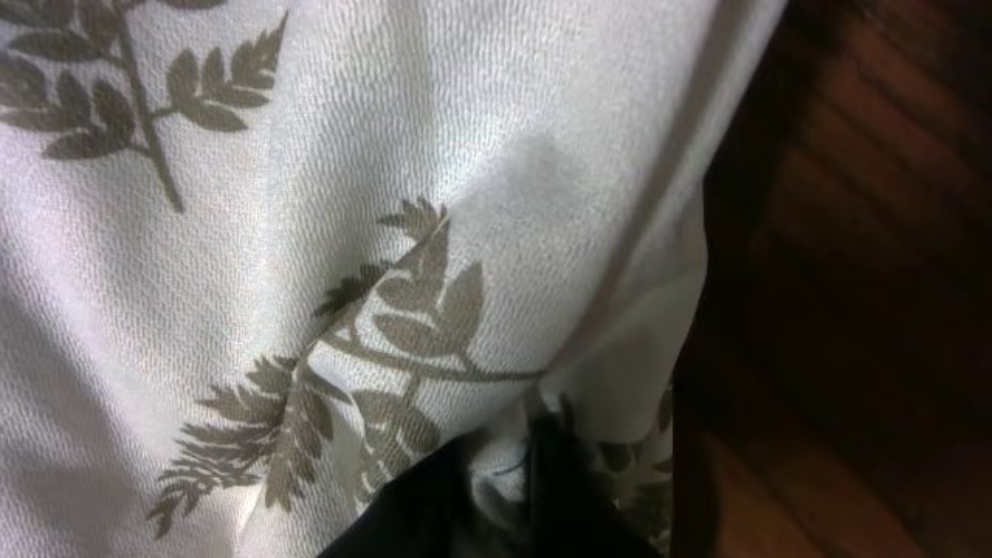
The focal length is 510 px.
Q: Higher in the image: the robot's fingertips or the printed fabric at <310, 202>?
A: the printed fabric at <310, 202>
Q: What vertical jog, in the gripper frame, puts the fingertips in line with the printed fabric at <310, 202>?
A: up by 4.7 cm
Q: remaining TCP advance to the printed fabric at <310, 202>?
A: approx. 1.0 cm
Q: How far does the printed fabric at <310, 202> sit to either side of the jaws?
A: left by 3.0 cm
